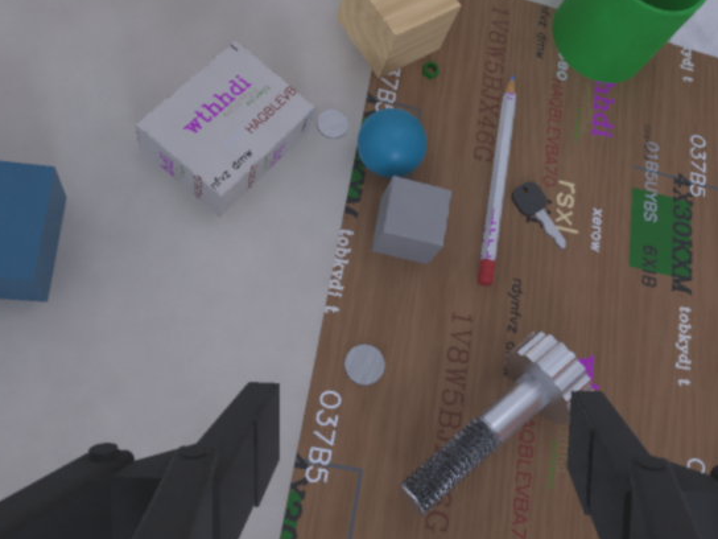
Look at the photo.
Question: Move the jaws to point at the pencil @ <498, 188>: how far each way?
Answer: Right: 41 millimetres, up: 23 millimetres

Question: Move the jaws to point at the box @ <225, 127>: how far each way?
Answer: Left: 108 millimetres, up: 61 millimetres

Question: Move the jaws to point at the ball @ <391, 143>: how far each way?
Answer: Left: 21 millimetres, up: 52 millimetres

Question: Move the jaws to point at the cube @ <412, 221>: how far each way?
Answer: Left: 9 millimetres, up: 11 millimetres

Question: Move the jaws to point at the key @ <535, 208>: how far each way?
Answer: Right: 64 millimetres, up: 11 millimetres

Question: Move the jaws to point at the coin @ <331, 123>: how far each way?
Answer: Left: 58 millimetres, up: 62 millimetres

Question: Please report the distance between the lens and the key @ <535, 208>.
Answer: Around 486 millimetres

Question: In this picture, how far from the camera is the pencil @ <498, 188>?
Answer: Around 478 millimetres

